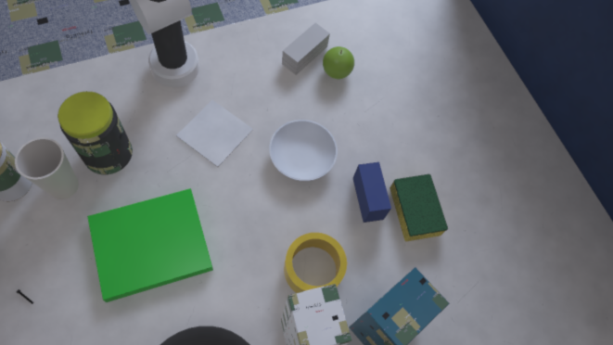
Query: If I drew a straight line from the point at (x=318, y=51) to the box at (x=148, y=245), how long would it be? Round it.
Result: 49 centimetres
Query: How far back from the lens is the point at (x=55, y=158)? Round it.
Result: 83 centimetres
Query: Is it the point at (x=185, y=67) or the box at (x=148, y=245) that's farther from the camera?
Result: the point at (x=185, y=67)
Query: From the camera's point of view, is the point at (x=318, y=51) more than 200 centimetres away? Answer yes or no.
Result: no
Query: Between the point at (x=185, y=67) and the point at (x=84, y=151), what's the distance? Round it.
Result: 25 centimetres
